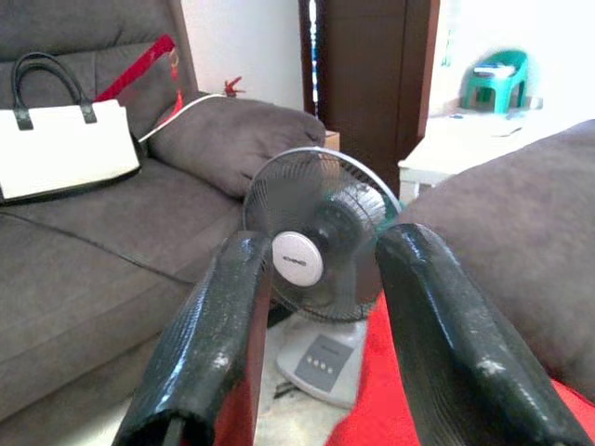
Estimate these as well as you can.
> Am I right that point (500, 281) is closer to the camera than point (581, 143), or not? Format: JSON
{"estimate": true}
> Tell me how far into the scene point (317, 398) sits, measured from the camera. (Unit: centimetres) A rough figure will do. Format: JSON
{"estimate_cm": 81}
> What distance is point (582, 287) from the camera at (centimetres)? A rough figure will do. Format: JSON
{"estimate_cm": 35}
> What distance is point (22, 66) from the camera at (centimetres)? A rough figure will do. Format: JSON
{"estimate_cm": 88}
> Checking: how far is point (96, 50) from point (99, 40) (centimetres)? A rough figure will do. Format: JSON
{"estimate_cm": 3}
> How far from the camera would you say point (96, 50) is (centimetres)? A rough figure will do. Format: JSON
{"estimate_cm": 99}
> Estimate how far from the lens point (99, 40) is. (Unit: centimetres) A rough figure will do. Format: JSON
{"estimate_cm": 98}
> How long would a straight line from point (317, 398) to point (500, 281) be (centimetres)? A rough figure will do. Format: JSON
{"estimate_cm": 57}
